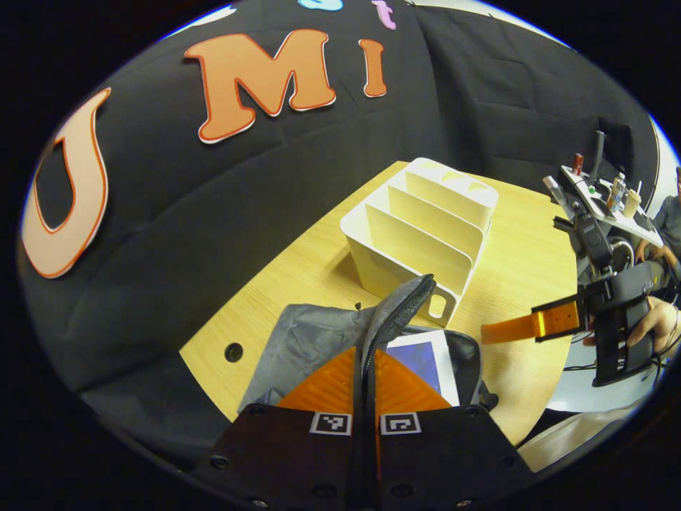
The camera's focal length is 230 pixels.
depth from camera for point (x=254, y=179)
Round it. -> 44cm
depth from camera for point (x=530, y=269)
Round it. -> 40cm
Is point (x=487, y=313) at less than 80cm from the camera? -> yes
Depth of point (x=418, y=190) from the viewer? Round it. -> 50cm
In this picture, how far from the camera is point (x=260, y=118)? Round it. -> 36cm
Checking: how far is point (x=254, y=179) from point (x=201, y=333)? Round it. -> 46cm
